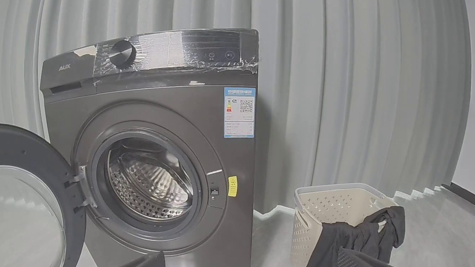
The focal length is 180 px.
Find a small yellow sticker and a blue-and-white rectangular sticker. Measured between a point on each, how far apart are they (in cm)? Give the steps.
Small yellow sticker: at (232, 178), depth: about 44.3 cm
Blue-and-white rectangular sticker: at (239, 101), depth: about 38.6 cm
Offset across the image: about 17.3 cm
Depth offset = 44.3 - 38.6 = 5.7 cm
Straight-line distance = sqrt(offset across the image^2 + depth offset^2) = sqrt(17.3^2 + 5.7^2) = 18.2 cm
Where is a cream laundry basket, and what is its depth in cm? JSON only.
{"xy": [348, 203], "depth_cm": 78.7}
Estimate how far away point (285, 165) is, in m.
1.11
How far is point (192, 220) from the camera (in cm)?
48.1
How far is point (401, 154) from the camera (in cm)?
112.7
